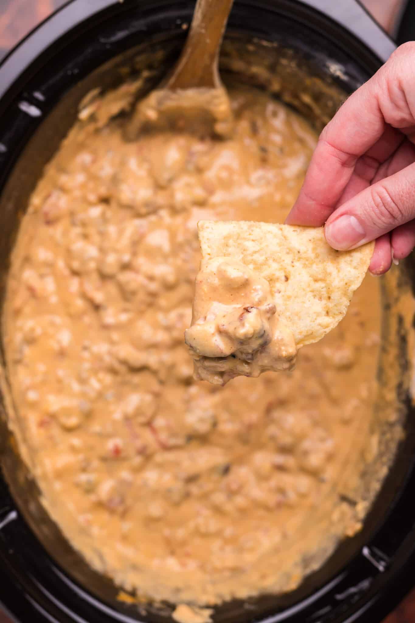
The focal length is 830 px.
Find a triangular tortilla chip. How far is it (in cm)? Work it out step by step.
Pixel: (292, 270)
Opposite edges: (202, 221), (350, 301)
Size in the image = sqrt((350 - 202)^2 + (301 - 221)^2) = 168 px
Actual size: about 5.6 cm
Distance from the camera = focal length * actual size / size in the image = 830 * 5.6 / 168 = 27.7 cm
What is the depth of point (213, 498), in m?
0.347
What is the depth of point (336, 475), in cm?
36.0
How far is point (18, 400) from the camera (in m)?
0.334
